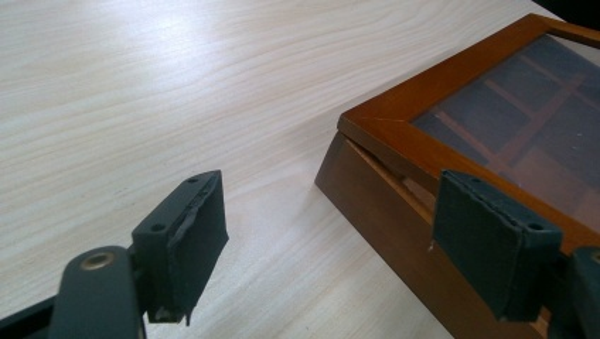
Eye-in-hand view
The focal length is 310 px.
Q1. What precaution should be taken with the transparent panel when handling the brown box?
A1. Avoid pressing on it

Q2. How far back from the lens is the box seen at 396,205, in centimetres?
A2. 15.6 centimeters or so.

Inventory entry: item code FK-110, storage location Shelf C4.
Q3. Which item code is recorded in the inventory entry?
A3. FK-110

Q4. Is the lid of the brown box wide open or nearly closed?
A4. Nearly closed

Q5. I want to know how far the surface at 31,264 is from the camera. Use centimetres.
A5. 14.5 centimeters or so.

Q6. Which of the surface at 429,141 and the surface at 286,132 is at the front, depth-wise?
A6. That would be the surface at 429,141.

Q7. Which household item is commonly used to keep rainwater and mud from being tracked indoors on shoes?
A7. A doormat

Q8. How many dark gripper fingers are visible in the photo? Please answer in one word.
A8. Two

